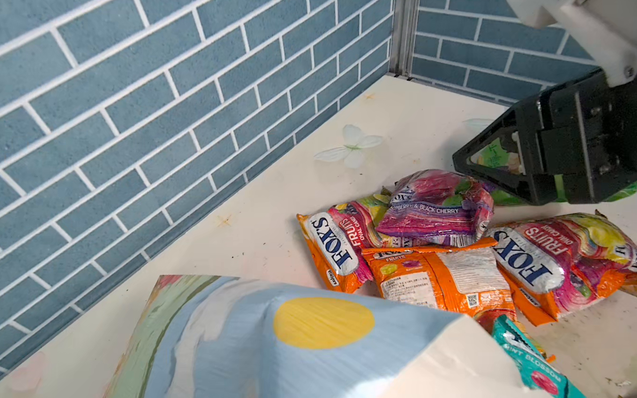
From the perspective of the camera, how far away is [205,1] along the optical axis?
40.0cm

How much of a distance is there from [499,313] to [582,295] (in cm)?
7.6

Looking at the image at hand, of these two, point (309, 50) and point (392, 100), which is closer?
point (309, 50)

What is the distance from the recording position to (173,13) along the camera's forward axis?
37.5 centimetres

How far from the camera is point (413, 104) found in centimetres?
65.3

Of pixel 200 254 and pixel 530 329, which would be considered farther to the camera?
pixel 200 254

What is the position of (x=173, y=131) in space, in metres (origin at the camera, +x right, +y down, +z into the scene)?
(-0.207, -0.088, 0.430)

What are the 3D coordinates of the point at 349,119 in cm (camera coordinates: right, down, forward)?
(5.1, -13.7, 64.6)

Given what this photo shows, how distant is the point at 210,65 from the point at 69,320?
41.6 cm

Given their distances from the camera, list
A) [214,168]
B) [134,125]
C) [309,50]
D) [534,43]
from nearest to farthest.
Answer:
1. [134,125]
2. [214,168]
3. [309,50]
4. [534,43]

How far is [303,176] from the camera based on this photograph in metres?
0.55

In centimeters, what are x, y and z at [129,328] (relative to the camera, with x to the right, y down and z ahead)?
(-25.9, 16.6, 38.0)

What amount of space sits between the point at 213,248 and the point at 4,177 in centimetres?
26.5

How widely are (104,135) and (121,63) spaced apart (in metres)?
0.08

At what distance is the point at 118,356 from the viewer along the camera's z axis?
1.166ft

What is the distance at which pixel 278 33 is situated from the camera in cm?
50.6

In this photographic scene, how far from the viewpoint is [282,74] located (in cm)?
54.5

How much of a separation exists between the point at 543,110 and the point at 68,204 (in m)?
0.47

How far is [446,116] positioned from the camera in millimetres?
618

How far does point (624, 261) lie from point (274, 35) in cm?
47.0

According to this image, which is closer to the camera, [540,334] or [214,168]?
[540,334]

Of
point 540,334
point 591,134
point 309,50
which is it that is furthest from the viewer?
point 309,50

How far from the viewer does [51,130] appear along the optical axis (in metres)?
0.31
